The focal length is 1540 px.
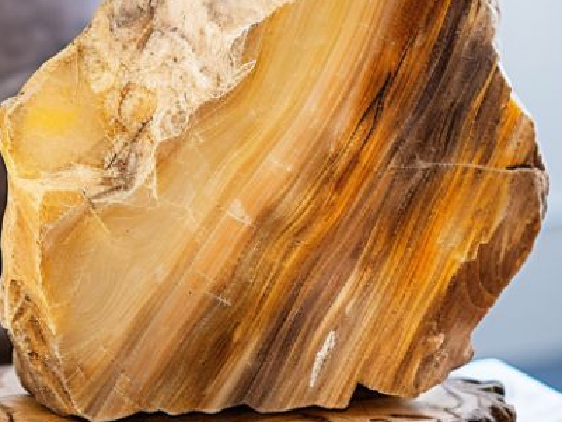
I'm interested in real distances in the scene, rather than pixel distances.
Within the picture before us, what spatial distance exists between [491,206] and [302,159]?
0.41 feet

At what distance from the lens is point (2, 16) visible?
67.2 inches

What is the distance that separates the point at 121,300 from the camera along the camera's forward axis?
2.74 ft

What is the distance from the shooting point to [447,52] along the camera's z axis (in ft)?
2.84

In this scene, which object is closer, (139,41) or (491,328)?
(139,41)

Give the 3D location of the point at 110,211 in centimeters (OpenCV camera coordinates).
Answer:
(-9, 0, 82)

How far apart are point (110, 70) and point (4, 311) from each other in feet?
0.50

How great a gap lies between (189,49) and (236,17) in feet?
0.10

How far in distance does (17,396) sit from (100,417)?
0.09m

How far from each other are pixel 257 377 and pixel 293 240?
0.08 meters

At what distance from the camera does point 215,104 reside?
830 mm

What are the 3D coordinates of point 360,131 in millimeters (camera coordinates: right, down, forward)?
(44, -44, 855)

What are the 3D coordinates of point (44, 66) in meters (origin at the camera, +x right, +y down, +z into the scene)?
(-0.14, -0.08, 0.87)

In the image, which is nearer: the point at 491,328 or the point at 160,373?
the point at 160,373

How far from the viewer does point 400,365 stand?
0.90 m

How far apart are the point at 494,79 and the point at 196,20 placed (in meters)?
0.17

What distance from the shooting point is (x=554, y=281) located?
6.87 feet

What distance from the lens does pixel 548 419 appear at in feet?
3.53

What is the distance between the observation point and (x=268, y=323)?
2.85ft

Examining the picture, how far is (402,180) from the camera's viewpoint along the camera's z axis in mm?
876

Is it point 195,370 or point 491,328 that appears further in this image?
point 491,328
